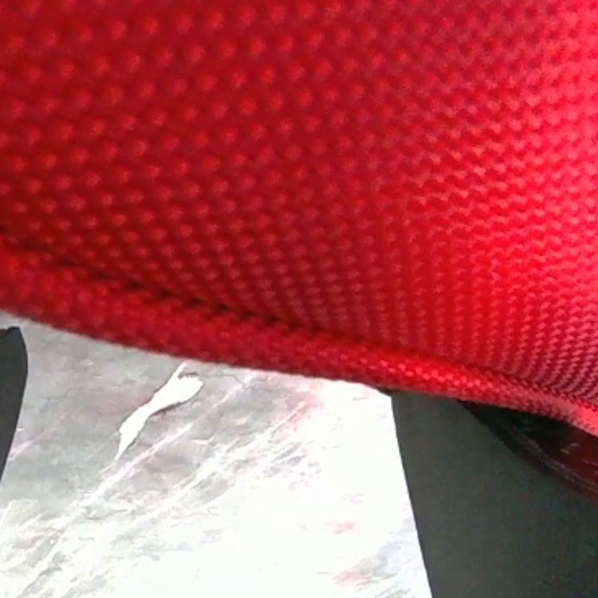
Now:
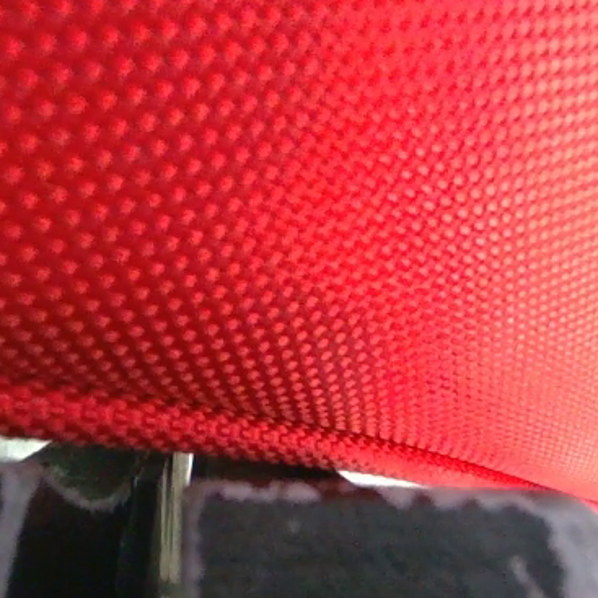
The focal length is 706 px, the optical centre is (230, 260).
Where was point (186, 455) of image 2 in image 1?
moved
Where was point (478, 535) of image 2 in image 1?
on the gripper
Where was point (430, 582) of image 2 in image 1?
on the gripper
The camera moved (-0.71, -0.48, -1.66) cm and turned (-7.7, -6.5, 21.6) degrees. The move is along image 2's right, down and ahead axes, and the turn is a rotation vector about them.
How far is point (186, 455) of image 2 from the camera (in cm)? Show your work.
Match in image 1: it moved, so can't triangulate
Estimated depth: about 7.6 cm
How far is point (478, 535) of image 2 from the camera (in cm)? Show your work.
Match in image 1: it moves with the camera, so can't triangulate
Estimated depth: about 3.2 cm
